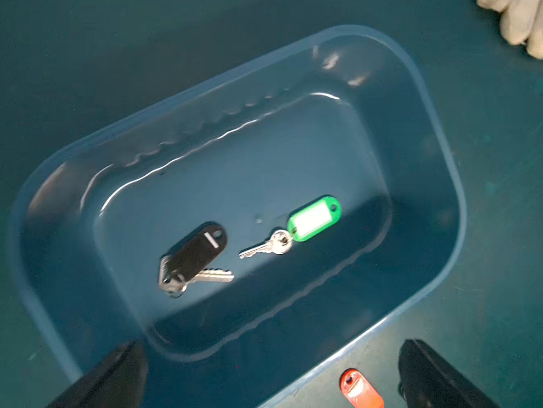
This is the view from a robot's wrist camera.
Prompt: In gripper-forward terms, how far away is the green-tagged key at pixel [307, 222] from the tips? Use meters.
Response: The green-tagged key at pixel [307, 222]: 0.120 m.

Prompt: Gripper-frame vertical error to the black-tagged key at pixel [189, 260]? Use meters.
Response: The up/down move of the end effector in its own frame that lines it up with the black-tagged key at pixel [189, 260] is 0.050 m down.

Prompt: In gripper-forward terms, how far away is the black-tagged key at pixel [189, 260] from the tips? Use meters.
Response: The black-tagged key at pixel [189, 260]: 0.093 m.

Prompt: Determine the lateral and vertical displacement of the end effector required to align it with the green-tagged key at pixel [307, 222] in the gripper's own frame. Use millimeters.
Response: Go 28 mm to the right and 37 mm down.

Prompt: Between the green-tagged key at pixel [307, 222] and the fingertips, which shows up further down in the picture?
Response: In the picture, the fingertips appear further down.

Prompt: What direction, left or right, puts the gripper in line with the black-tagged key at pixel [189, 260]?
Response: Left, that's it.

